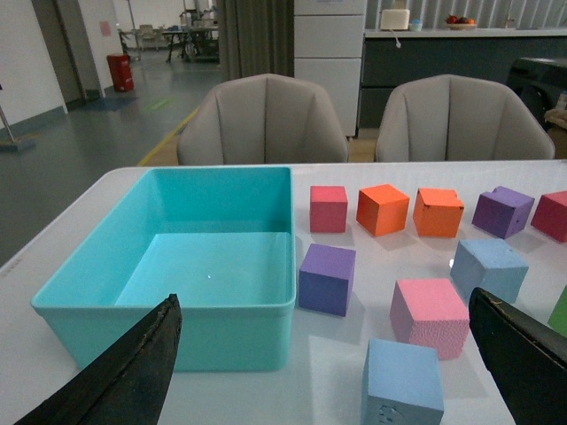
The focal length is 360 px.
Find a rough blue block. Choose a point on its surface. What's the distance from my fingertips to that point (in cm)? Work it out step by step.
Where the fingertips would meet: at (314, 292), depth ~ 10.2 cm
Rough blue block: at (487, 263), depth ~ 41.6 cm
Forward = object depth - fingertip depth = 41.6 - 10.2 = 31.4 cm
Right of the fingertips ~ 23.3 cm
Down from the fingertips ~ 3.3 cm
Straight-line distance = sqrt(forward**2 + right**2 + down**2) = sqrt(31.4**2 + 23.3**2 + 3.3**2) = 39.2 cm
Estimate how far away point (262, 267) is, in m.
0.520
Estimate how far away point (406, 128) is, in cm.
100.9
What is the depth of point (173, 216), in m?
0.622
